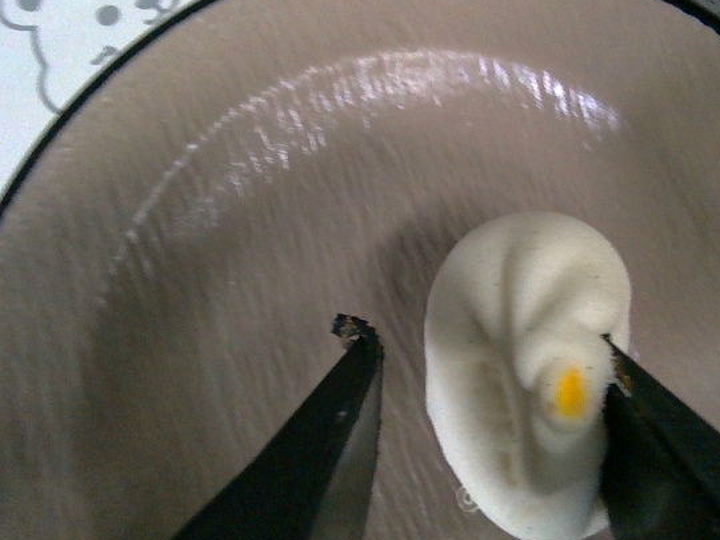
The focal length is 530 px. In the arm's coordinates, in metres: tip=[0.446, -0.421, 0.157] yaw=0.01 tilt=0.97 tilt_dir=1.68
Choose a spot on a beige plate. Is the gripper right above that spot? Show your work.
Beige plate: at (283, 166)
Where the gripper would land: (472, 346)
Error right in the picture ≈ -0.053 m
Error up in the picture ≈ 0.058 m
Picture right, in the arm's axes = (cos(yaw), sin(yaw)) = (cos(0.01), sin(0.01)) = (1.000, 0.010)
Picture up, in the arm's axes = (-sin(yaw), cos(yaw)) = (-0.010, 1.000)
Move = error right × picture right + error up × picture up = -0.053 × (1.000, 0.010) + 0.058 × (-0.010, 1.000) = (-0.054, 0.057) m
Goal = tip + move = (0.446, -0.421) + (-0.054, 0.057) = (0.392, -0.364) m
Distance to move = √((-0.054)² + 0.057²) = 0.079 m
Lined up (within 0.02 m)? 0.079 ≥ 0.02, so no
